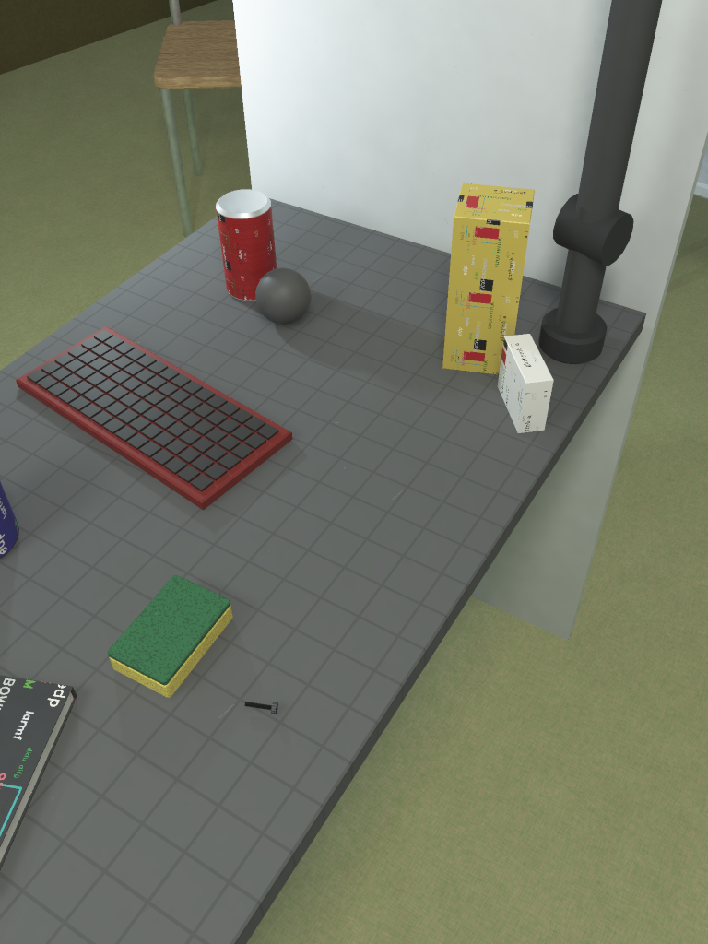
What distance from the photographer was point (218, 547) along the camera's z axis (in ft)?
2.772

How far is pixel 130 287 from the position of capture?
45.48 inches

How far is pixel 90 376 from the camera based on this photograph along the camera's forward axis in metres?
1.000

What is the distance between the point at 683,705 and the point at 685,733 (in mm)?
52

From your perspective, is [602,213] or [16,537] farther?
[602,213]

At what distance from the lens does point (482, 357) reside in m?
1.006

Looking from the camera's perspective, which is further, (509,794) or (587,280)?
(509,794)

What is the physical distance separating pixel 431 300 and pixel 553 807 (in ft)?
2.692

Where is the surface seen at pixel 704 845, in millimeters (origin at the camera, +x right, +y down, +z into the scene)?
(533, 568, 1359)

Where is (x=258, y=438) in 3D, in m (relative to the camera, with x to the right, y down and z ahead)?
(-0.099, -0.035, 0.925)

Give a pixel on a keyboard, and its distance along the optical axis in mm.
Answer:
(156, 415), 953 mm

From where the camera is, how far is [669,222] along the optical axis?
1.034m

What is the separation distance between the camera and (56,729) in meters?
0.707

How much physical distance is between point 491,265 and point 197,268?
1.442 feet

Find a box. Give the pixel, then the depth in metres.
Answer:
(525, 383), 0.904 metres

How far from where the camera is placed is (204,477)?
0.886 meters

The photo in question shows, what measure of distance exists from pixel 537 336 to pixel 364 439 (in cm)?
27.4

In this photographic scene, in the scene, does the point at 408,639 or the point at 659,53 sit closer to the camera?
the point at 408,639

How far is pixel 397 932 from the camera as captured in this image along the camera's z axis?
127.8 centimetres
